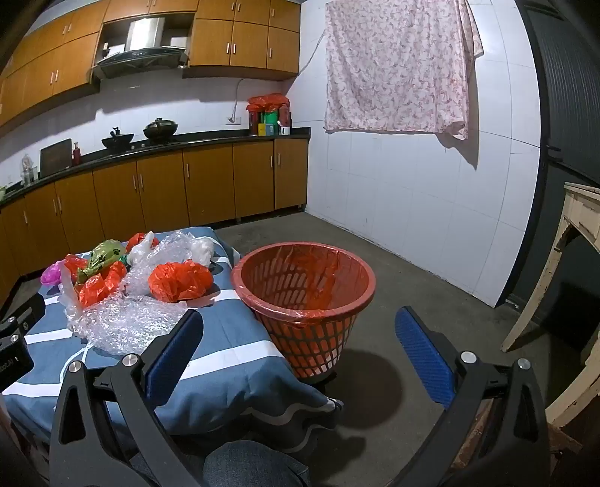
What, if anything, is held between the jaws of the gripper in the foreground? Nothing
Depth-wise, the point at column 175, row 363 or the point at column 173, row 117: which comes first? the point at column 175, row 363
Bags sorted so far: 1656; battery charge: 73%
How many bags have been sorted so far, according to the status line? A total of 1656 bags have been sorted so far.
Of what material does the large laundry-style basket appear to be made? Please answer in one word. Plastic
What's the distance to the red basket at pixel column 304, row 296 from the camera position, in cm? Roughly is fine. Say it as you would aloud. sixty-one centimetres
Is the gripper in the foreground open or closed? Open
